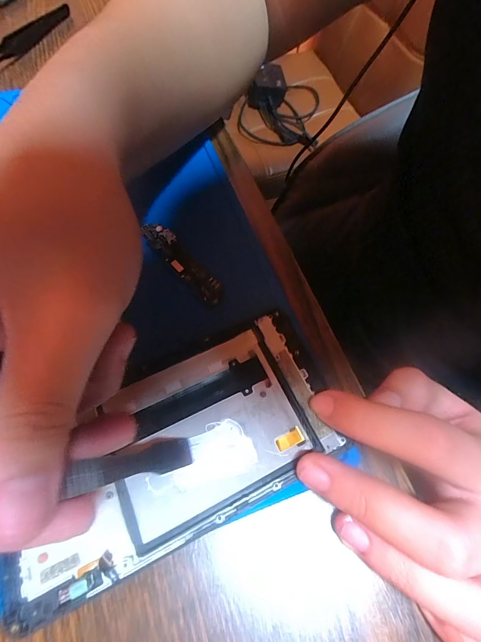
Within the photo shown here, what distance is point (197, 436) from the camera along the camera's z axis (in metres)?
0.14

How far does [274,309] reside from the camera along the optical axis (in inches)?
6.74

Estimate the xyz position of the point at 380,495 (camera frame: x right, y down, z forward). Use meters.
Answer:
(0.050, 0.063, 0.122)

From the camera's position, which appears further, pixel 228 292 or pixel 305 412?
pixel 228 292

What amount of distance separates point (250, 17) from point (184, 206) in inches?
5.87

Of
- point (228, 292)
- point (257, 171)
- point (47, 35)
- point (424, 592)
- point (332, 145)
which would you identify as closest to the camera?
point (424, 592)

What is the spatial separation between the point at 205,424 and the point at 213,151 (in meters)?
0.18

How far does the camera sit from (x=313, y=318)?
17.7cm

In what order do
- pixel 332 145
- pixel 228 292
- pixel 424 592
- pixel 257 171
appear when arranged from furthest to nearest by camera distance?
1. pixel 257 171
2. pixel 332 145
3. pixel 228 292
4. pixel 424 592

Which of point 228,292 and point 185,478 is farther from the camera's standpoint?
point 228,292

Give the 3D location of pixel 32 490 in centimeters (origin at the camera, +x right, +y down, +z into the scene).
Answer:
(-5.4, 4.4, 8.3)

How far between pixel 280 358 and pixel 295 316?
0.094 feet

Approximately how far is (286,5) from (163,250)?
0.20 metres

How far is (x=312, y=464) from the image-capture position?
132 mm

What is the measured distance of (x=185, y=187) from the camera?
206 millimetres

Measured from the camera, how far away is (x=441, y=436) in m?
0.12

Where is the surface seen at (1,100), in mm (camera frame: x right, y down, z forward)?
(-186, -171, 234)

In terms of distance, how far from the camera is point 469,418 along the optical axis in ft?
0.55

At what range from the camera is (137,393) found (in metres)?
0.15

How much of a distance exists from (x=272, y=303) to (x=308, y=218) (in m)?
0.35

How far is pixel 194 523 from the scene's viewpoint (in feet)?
0.42

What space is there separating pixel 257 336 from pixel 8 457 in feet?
0.36

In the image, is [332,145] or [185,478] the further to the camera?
[332,145]
